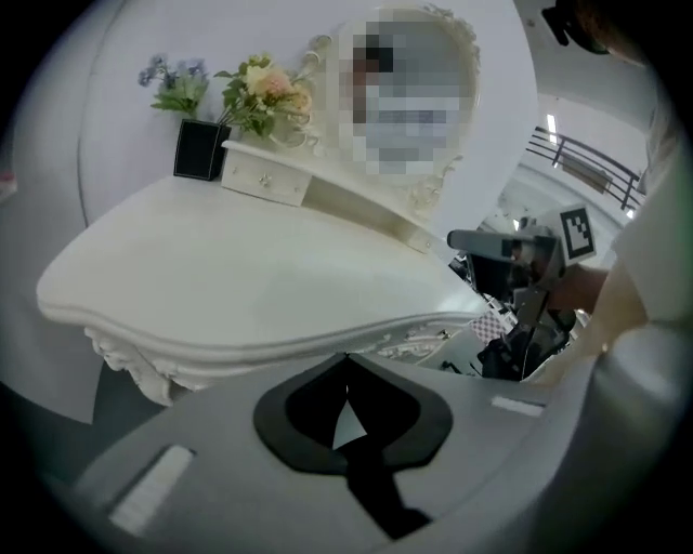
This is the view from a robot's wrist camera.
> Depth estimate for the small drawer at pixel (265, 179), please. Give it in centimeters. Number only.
27.9
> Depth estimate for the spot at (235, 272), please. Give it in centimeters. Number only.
14.9
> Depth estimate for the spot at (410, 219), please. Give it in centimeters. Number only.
48.3
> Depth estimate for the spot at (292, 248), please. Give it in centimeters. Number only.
23.0
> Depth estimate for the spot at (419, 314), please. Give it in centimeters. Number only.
25.0
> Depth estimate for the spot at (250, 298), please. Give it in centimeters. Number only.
13.8
